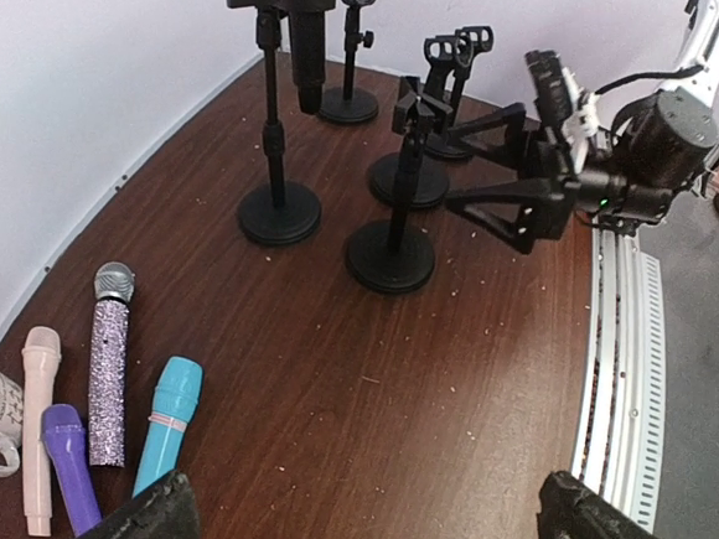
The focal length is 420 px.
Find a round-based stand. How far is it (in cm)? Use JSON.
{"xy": [384, 271], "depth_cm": 48.9}
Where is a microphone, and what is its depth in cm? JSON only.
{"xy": [175, 399], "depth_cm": 36.4}
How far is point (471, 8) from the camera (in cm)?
66.6
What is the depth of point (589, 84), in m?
0.694
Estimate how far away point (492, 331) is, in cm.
47.2
